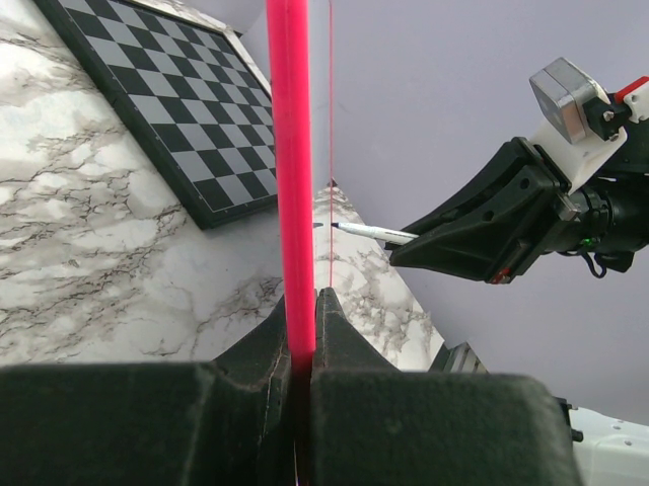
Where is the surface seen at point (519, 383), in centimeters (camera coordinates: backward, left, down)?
(-3.4, -1.7, 1.2)

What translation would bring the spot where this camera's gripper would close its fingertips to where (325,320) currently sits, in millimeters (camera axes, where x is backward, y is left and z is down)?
(42, -6, 1)

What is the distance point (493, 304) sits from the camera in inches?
26.69

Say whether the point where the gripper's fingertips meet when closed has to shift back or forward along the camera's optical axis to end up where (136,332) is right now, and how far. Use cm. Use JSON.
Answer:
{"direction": "forward", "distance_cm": 12.6}

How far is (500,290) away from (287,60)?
0.684 m

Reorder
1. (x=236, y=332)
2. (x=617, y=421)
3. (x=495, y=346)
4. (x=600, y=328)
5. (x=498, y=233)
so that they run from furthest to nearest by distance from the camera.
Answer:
(x=495, y=346), (x=600, y=328), (x=617, y=421), (x=236, y=332), (x=498, y=233)

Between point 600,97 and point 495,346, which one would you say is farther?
point 495,346

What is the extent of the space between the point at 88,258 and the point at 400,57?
595mm

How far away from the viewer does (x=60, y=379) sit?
1.32 inches

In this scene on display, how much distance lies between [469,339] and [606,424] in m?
0.342

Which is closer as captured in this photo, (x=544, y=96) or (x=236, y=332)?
(x=544, y=96)

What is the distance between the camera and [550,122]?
0.276 m

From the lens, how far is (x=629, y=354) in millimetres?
605

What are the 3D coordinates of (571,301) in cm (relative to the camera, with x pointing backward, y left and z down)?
(-62.7, -38.9, 8.5)

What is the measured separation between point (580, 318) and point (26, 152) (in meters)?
0.733

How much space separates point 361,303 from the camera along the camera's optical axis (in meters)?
0.533

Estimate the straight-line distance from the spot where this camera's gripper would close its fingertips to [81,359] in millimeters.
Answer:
176

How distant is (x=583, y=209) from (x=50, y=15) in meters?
0.502

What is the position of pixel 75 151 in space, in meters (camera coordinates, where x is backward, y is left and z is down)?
(-0.322, 0.206, -0.079)

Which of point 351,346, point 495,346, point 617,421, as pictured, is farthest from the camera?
point 495,346

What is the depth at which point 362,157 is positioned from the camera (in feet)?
2.394

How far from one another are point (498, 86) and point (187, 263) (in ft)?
1.793

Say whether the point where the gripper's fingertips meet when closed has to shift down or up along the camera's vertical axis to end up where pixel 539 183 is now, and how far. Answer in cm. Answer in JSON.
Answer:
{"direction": "up", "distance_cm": 6.1}

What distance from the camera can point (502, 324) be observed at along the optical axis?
2.221 ft

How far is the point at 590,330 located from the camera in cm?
62.2

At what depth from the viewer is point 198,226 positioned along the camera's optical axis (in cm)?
38.1

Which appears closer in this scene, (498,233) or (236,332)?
(498,233)
